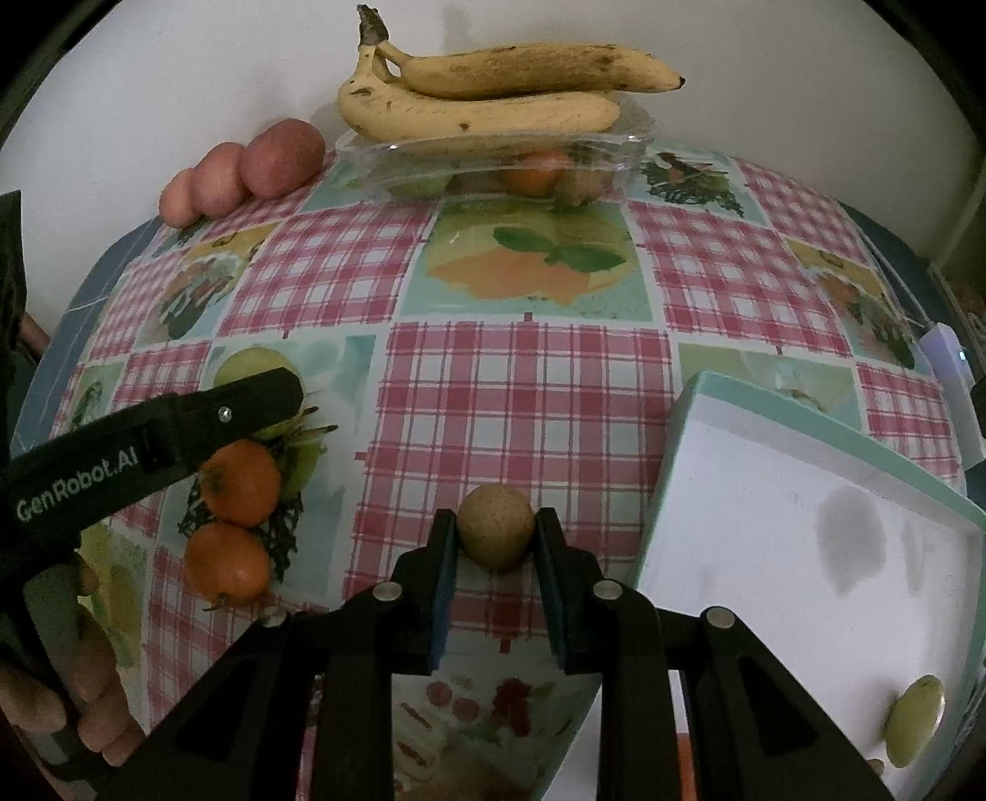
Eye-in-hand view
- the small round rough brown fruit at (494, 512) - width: 2.3 centimetres
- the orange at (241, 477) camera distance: 11.6 centimetres
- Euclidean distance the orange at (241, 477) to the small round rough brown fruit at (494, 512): 9.3 centimetres
